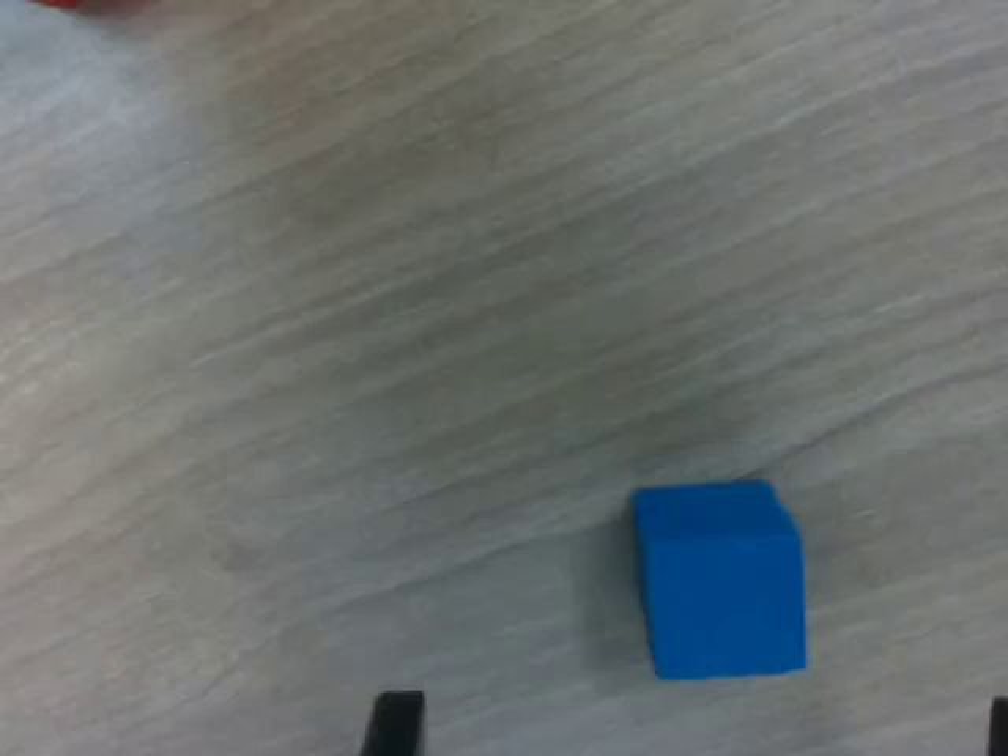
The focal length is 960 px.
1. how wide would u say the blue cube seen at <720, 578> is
About 2.6 cm across.
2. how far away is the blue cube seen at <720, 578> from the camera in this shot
Its depth is about 15.8 cm.
